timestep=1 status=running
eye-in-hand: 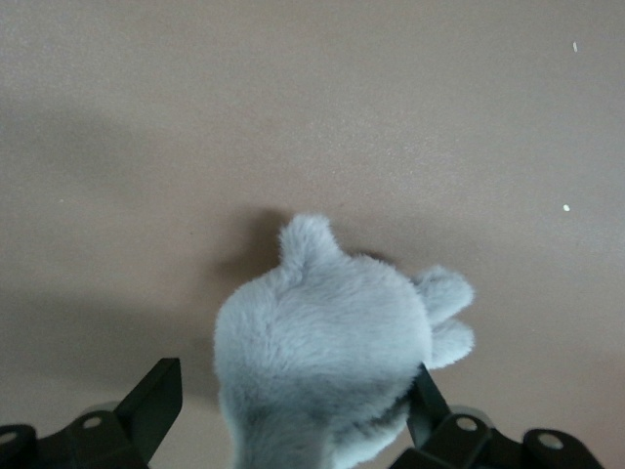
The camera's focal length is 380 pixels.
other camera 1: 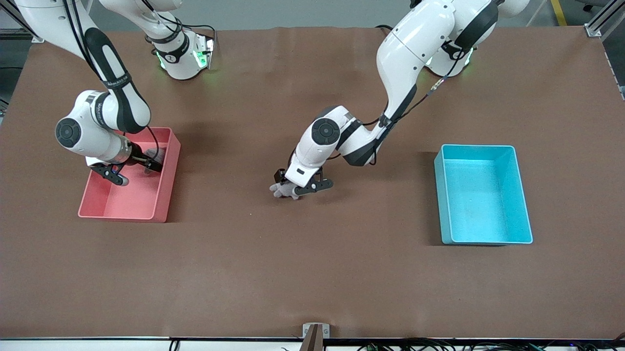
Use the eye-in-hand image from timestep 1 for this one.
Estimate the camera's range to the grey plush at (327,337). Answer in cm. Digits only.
12.3
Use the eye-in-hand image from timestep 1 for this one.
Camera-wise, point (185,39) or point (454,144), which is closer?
point (185,39)
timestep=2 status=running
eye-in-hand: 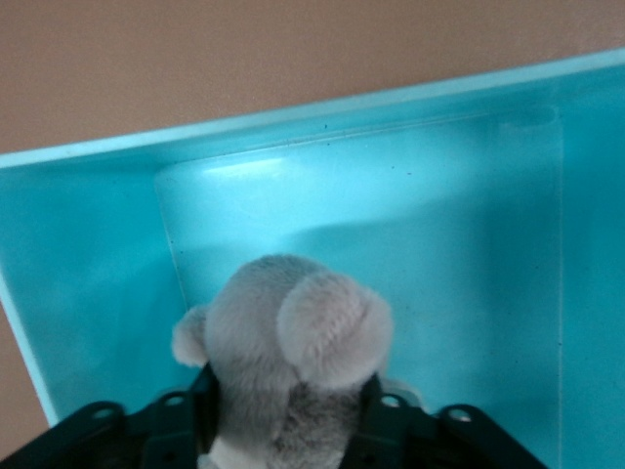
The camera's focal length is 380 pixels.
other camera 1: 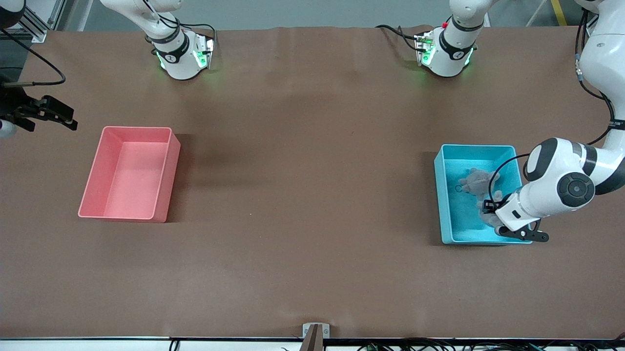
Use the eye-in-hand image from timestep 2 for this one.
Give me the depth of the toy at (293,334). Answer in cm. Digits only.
12.2
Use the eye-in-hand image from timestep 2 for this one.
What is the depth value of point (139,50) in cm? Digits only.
19.4
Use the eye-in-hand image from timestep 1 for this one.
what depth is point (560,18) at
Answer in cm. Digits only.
18.3
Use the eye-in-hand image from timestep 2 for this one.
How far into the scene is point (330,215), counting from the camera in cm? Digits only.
21.1
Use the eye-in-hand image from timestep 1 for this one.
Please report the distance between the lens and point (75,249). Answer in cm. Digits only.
14.8
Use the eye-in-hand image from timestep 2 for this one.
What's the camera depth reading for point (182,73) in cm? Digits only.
19.5
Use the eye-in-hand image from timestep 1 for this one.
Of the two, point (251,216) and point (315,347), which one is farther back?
point (251,216)
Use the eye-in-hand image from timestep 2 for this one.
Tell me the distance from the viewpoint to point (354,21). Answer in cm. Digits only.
18.4
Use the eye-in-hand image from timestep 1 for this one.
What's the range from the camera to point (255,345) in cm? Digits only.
12.1
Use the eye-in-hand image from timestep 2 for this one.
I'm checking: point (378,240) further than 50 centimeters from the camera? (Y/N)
N
